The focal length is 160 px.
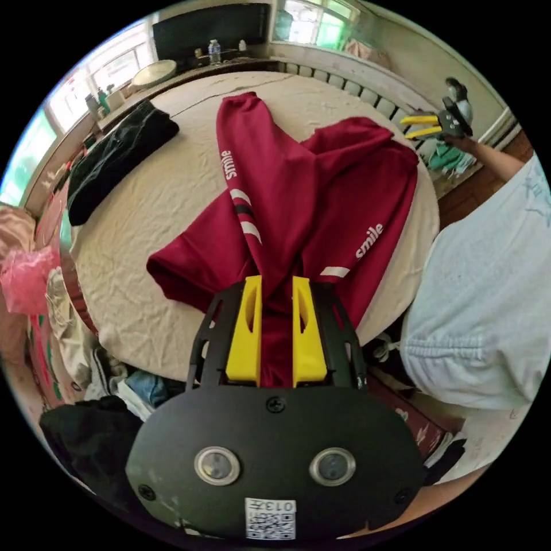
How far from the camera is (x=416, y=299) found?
225 millimetres

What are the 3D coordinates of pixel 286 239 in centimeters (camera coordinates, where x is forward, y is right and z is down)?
(19.3, 1.0, -5.0)

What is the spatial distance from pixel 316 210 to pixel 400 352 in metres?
0.29

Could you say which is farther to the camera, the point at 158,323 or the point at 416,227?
the point at 416,227

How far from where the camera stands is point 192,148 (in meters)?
0.24

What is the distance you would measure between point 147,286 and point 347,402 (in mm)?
256

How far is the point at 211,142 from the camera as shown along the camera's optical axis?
0.24 metres

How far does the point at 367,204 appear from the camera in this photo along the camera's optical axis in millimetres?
229

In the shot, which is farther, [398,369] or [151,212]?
[398,369]

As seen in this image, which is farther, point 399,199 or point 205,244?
point 399,199

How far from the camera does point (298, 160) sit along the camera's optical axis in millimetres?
197

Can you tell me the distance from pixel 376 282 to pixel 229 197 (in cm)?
24.4

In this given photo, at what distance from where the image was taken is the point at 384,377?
30.5 cm

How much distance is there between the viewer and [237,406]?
0.04 meters

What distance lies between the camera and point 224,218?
203mm

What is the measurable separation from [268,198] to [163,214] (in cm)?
17.2

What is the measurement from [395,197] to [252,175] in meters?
0.27

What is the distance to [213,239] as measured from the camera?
19.7cm

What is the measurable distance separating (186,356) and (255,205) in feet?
0.71

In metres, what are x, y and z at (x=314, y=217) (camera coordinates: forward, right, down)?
(0.201, 0.048, -0.083)

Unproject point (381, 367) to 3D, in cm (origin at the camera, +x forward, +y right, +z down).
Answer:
(30.0, 24.4, 20.3)
